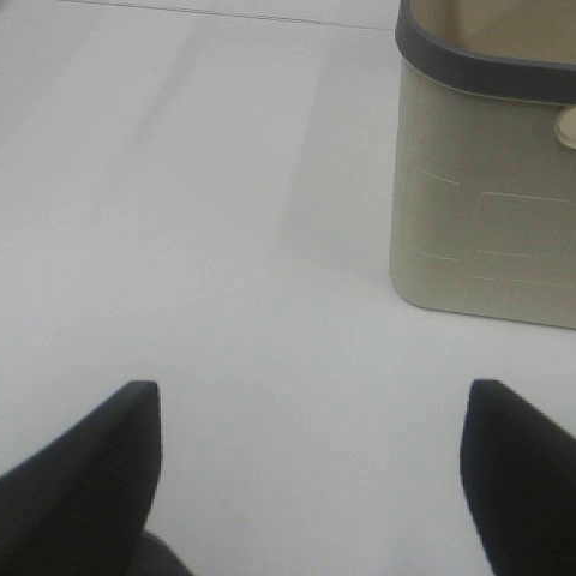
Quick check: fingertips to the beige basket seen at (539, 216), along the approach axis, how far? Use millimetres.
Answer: 218 millimetres.
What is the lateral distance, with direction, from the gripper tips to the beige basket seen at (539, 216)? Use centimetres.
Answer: 13.1 centimetres right.
